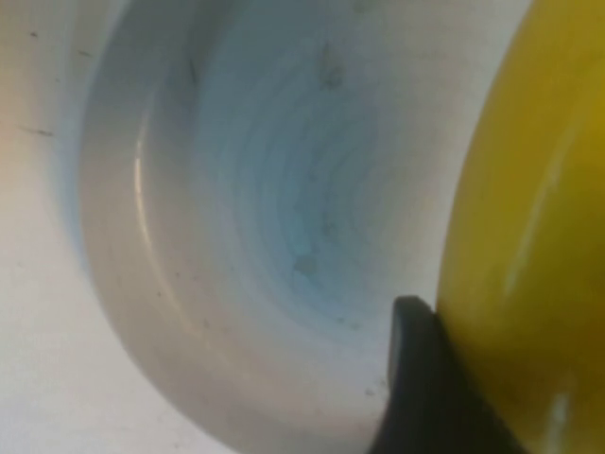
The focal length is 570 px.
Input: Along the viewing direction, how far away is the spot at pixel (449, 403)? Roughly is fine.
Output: It's roughly 8 centimetres from the lens.
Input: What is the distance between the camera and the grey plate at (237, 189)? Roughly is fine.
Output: About 20 centimetres from the camera.
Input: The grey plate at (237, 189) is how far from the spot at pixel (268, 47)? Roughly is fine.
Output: I get 5 centimetres.
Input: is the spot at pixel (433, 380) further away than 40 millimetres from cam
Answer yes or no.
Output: Yes.
